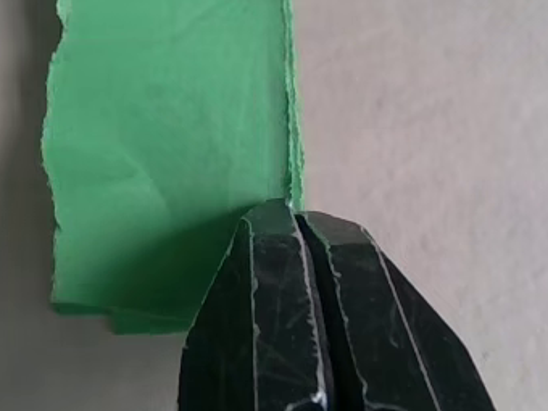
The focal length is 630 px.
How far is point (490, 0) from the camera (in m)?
0.112
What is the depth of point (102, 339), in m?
0.097
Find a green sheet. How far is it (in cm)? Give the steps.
Pixel: (173, 131)
Edges: (58, 49), (292, 49)
Size in pixels = 292 - 58 = 234 px
Actual size ~ 3.8 cm
Distance from the camera = focal length * actual size / size in pixels = 630 * 3.8 / 234 = 10.2 cm
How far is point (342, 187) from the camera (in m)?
0.105
